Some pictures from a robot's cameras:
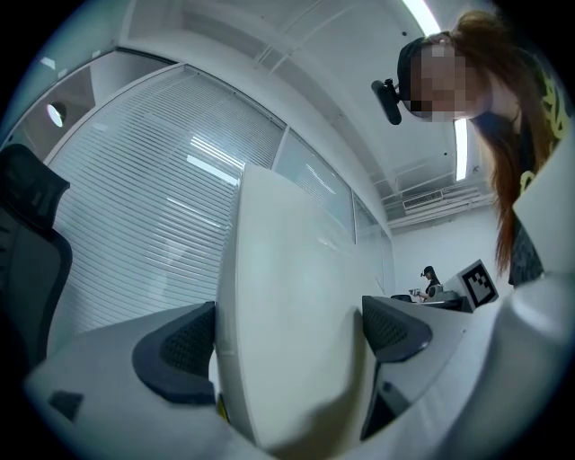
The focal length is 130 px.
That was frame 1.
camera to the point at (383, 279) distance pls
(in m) The camera is 1.77 metres from the point at (383, 279).
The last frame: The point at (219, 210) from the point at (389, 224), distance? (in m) roughly 3.36 metres
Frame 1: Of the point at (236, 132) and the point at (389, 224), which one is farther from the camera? The point at (389, 224) is deeper.
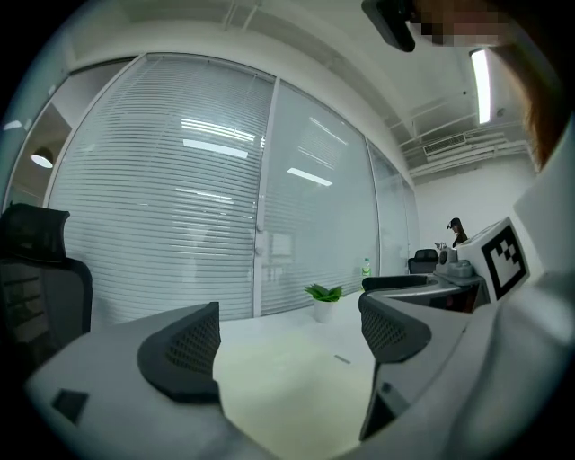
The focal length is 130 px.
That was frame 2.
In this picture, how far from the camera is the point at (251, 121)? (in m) Maybe 0.60 metres.
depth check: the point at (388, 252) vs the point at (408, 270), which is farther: I'd go with the point at (408, 270).
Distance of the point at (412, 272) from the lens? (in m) The camera is 1.34 metres from the point at (412, 272).
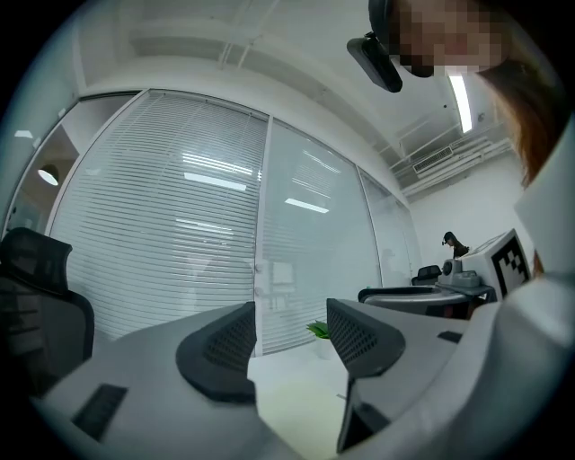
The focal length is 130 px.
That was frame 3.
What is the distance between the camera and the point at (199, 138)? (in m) 0.59 metres, roughly.
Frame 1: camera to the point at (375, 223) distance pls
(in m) The point at (375, 223) sits about 2.09 metres away.
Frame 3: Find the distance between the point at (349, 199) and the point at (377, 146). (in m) Somewhere around 2.05 metres.
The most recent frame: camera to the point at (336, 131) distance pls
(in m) I'd estimate 1.46 metres.
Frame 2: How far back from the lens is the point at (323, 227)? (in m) Somewhere near 0.75 metres.
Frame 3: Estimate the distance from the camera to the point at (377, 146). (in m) 2.08 metres or so.
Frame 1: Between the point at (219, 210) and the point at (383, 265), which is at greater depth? The point at (383, 265), it's more distant.
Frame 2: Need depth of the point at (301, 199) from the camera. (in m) It's about 0.69 metres away.
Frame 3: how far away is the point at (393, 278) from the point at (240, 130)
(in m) I get 1.85 metres.
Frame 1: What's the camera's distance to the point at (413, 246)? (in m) It's 2.37 metres away.
